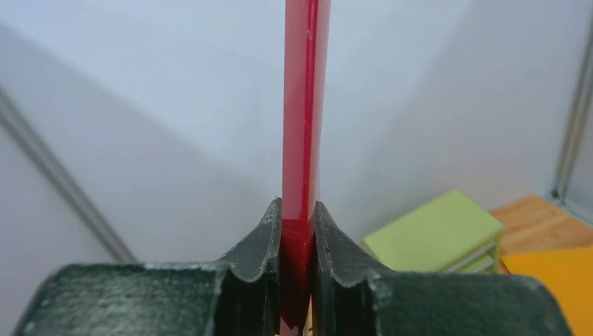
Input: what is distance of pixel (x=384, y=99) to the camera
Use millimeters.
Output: Pixel (x=384, y=99) sits about 672 millimeters away.
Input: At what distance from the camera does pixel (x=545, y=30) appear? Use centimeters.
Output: Roughly 68.0 centimeters.
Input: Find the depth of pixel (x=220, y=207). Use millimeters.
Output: I'd estimate 698 millimeters.
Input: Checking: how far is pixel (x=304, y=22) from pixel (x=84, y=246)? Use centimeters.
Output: Best guess: 71.2 centimeters.
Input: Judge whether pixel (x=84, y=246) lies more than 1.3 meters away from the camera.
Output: nope
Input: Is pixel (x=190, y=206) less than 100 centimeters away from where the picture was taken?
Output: yep
